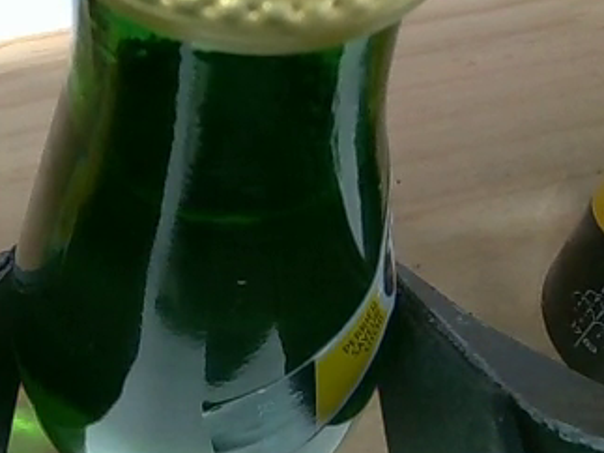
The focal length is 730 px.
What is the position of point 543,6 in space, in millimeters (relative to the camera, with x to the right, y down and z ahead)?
(97, -89, 300)

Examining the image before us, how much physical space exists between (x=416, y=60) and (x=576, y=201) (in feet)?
0.26

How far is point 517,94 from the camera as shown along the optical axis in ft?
0.90

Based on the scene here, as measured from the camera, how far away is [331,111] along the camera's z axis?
0.251 ft

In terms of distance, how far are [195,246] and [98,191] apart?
0.01 m

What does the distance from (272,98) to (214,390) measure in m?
0.04

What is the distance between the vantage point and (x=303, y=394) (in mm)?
98

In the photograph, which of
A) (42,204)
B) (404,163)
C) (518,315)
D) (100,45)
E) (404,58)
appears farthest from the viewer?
(404,58)

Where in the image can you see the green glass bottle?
(201, 163)

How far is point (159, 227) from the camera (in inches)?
3.24

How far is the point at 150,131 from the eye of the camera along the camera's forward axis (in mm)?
75

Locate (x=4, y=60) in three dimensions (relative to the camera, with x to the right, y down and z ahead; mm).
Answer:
(-116, -65, 274)

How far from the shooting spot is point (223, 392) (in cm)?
9.8

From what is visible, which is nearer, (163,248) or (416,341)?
(163,248)

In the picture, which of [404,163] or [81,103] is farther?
[404,163]

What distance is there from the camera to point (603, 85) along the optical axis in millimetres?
279

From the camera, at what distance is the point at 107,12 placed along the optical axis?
6.7cm

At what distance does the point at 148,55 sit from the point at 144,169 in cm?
1.4
